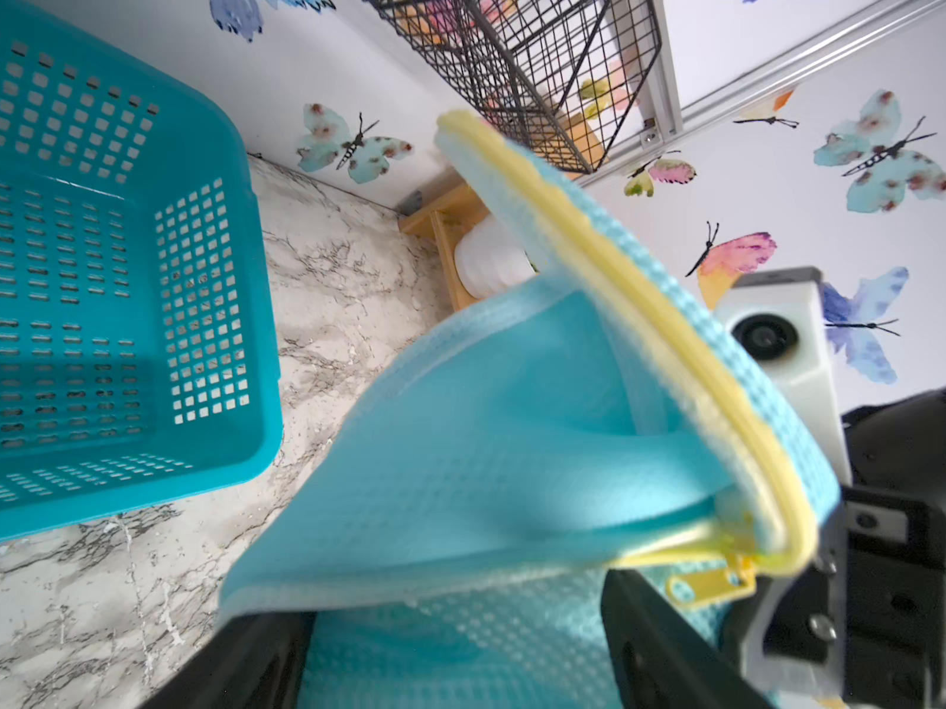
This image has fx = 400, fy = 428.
How much farther forward along the gripper's pointing direction is the rigid teal basket at (81, 343) than the fingertips? 19.8 centimeters
Is the rigid teal basket at (81, 343) rightward of where the gripper currently is? True or false? false
